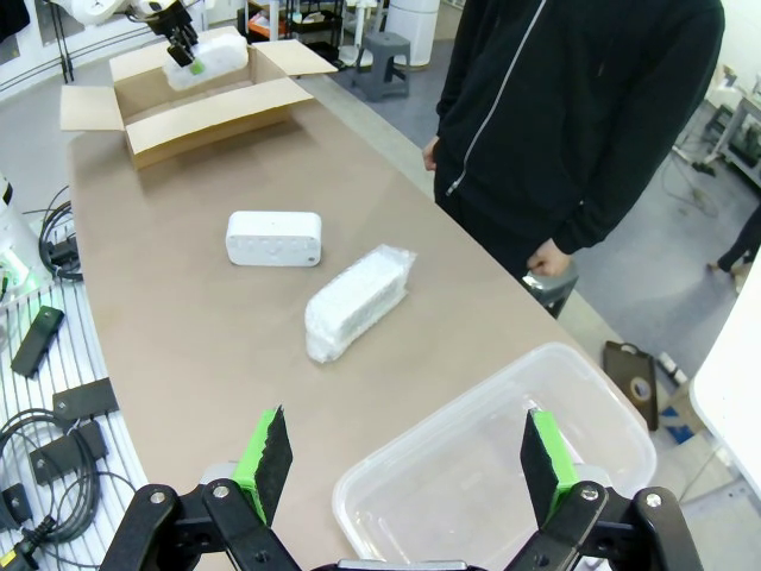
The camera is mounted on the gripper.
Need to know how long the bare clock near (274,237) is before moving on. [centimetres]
approx. 13.2 centimetres
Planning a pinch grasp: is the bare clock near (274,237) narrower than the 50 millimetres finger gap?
nope
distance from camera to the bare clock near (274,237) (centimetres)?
approx. 57.9 centimetres
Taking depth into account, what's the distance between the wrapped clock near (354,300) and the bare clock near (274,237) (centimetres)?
approx. 15.8 centimetres
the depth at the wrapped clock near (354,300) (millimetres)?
approx. 514 millimetres
